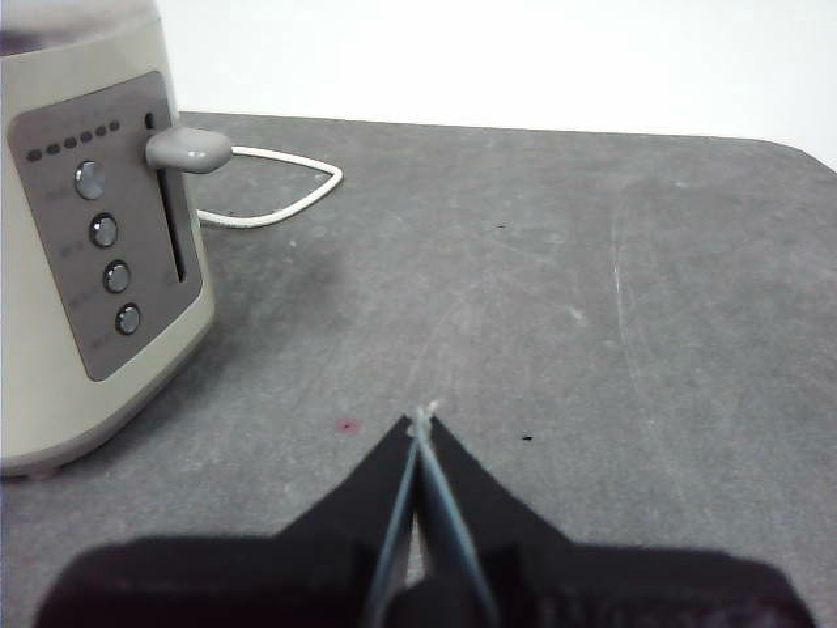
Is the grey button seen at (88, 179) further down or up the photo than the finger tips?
Up
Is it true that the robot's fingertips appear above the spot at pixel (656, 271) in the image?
No
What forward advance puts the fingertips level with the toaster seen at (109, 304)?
10.9 cm
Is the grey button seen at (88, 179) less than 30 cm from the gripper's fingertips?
Yes
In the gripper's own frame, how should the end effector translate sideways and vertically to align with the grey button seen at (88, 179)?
12.5 cm left; 3.9 cm up
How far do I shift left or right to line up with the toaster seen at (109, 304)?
12.8 cm left
